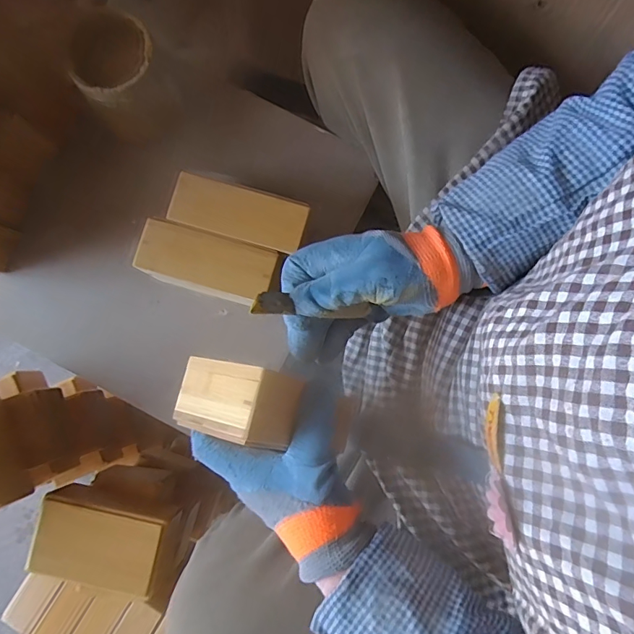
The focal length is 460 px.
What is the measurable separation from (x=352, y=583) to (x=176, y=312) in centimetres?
31.2

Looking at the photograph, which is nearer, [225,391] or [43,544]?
[225,391]

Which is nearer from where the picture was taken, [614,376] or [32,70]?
[614,376]

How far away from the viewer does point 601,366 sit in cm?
17.9

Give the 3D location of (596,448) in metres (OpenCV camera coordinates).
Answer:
(0.112, 0.053, 0.182)

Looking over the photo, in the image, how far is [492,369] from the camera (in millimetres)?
247

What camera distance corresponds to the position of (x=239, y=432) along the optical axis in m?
0.29

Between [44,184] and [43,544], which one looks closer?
[43,544]

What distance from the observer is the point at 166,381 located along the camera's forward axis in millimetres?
483

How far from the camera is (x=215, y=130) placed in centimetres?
48.1

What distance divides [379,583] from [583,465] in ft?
0.54

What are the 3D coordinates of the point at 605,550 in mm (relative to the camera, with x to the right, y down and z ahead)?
(116, 94, 182)

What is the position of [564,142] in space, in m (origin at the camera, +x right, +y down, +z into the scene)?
(0.165, -0.116, 0.302)

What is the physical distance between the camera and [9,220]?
46.8cm

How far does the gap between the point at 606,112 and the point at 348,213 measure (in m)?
0.25

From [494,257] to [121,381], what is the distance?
0.38m

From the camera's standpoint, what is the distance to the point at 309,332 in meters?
0.34

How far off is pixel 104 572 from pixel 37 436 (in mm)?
151

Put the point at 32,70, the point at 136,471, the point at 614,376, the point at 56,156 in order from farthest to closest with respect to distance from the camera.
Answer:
the point at 136,471 > the point at 56,156 > the point at 32,70 > the point at 614,376

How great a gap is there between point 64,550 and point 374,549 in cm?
32.3

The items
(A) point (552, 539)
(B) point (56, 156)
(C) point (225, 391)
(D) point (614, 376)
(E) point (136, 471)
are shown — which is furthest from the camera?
(E) point (136, 471)

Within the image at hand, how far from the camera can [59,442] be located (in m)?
0.49

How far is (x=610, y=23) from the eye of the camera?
1.484ft
